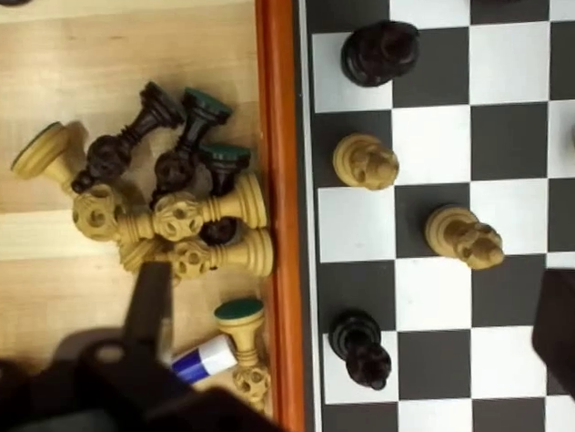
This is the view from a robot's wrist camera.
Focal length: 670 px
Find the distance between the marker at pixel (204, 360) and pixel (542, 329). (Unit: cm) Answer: 23.3cm
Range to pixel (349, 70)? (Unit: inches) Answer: 13.3in
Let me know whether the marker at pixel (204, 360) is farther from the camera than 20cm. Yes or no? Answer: yes
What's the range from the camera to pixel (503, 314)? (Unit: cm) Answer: 36.6cm
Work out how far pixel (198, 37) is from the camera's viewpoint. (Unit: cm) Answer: 35.8cm
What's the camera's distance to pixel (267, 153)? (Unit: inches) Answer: 14.0in
